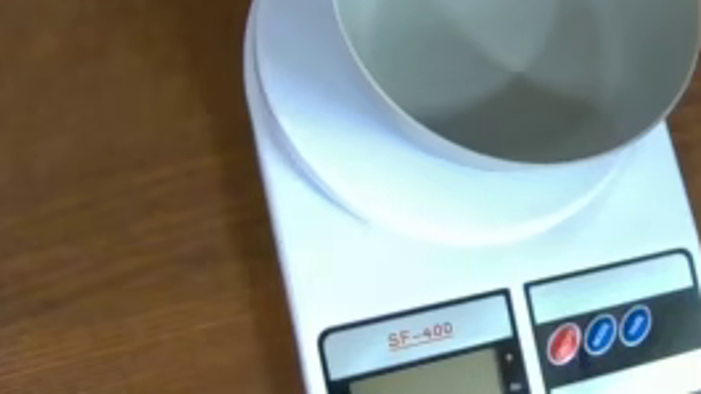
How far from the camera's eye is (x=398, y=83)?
29.5cm

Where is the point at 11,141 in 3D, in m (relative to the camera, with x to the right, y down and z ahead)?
(-0.112, -0.019, 0.326)

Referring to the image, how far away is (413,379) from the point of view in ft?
0.966

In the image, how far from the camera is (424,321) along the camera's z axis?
29.7 centimetres

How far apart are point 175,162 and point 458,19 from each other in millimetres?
113

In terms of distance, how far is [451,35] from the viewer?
30.3 cm

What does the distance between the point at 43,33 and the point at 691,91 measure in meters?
0.253

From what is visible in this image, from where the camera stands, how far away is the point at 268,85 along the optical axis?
0.297 meters

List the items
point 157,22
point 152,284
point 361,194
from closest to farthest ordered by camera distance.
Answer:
point 361,194, point 152,284, point 157,22

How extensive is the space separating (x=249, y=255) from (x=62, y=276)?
2.38 inches

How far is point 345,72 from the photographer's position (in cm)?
29.8

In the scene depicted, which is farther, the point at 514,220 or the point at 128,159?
the point at 128,159

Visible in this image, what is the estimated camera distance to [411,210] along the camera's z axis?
0.291 m

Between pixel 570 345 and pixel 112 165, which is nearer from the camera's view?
pixel 570 345

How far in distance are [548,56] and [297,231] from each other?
0.107m

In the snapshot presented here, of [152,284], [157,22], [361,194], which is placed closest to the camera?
[361,194]

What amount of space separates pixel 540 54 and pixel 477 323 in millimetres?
99

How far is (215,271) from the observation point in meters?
0.319

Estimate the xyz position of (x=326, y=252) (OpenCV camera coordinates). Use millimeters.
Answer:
(-6, 19, 299)

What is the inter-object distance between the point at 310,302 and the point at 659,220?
5.21 inches

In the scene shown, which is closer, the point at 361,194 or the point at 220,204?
the point at 361,194

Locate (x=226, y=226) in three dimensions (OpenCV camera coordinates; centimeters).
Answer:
(-4.2, 1.0, 32.3)

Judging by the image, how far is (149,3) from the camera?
0.343 metres
